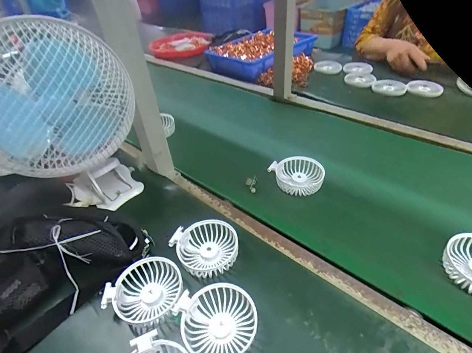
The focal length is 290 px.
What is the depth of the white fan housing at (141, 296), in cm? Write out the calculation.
Endpoints: (103, 291), (181, 291)
True size ≈ 10.5 cm
Size in the image = 181 - 103 = 78 px
Distance = focal length * true size / size in the image = 290 * 10.5 / 78 = 39.0 cm
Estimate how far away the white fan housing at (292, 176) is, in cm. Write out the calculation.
Endpoints: (267, 171), (325, 171)
True size ≈ 11.0 cm
Size in the image = 325 - 267 = 58 px
Distance = focal length * true size / size in the image = 290 * 11.0 / 58 = 55.0 cm
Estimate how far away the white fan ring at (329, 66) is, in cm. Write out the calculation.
Endpoints: (313, 65), (342, 68)
True size ≈ 9.4 cm
Size in the image = sqrt((342 - 313)^2 + (68 - 65)^2) = 29 px
Distance = focal length * true size / size in the image = 290 * 9.4 / 29 = 94.0 cm
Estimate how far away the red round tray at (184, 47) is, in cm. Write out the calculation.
Endpoints: (149, 51), (211, 40)
True size ≈ 27.9 cm
Size in the image = sqrt((211 - 149)^2 + (51 - 40)^2) = 63 px
Distance = focal length * true size / size in the image = 290 * 27.9 / 63 = 128.4 cm
